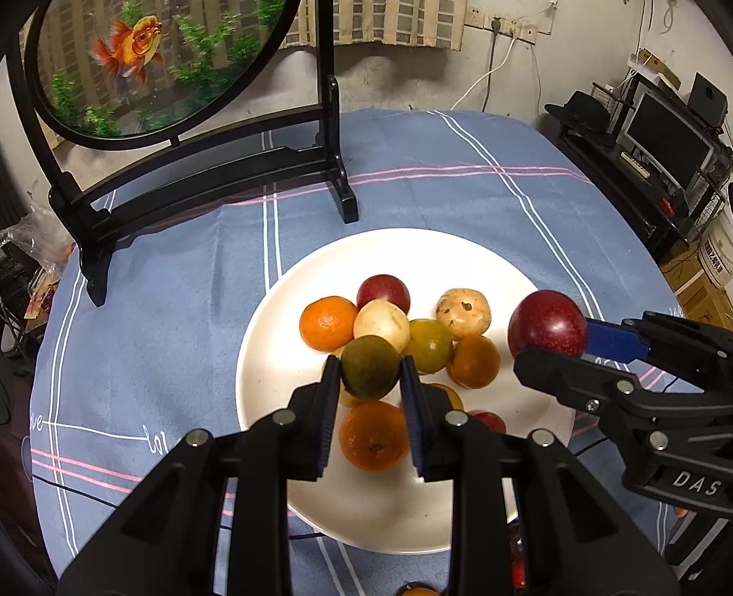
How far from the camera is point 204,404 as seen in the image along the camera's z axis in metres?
0.196

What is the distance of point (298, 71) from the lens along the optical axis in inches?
26.39

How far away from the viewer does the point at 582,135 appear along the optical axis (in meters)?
0.703

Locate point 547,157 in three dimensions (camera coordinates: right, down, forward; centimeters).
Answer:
(31.1, -23.9, 38.1)

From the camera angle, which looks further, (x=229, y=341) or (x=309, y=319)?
(x=229, y=341)

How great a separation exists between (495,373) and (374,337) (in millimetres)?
118

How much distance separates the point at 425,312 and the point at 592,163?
1036mm

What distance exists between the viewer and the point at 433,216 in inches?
11.99

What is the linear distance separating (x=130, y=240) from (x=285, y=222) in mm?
232

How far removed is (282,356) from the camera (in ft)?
0.682

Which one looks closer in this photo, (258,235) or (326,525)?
(326,525)

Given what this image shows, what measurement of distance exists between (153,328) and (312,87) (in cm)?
86.6

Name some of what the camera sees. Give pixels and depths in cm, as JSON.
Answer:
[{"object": "white plate", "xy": [463, 254], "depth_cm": 24.8}, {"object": "greenish fruit", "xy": [370, 367], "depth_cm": 11.3}]

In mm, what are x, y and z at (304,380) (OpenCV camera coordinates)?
(-46, 61, 206)

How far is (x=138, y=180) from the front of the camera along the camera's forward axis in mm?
352

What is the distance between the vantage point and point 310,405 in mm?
88

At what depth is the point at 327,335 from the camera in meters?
0.193

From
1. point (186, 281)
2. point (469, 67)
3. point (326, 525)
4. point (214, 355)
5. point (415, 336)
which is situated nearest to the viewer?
point (326, 525)
